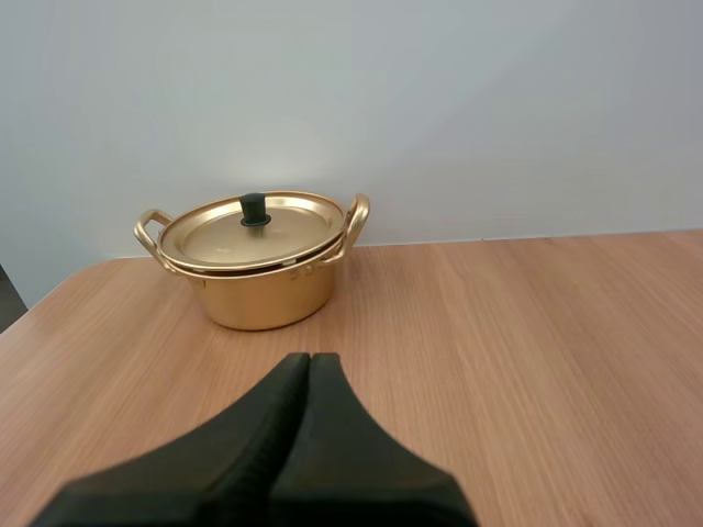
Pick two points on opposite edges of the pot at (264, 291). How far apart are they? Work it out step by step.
Real size ≈ 11.8 cm
Edge pixels: (247, 195), (269, 328)
Size in pixels = √((269 − 247)² + (328 − 195)²) = 135 px
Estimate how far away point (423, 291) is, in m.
0.411
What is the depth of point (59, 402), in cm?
31.3
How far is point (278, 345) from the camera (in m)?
0.356
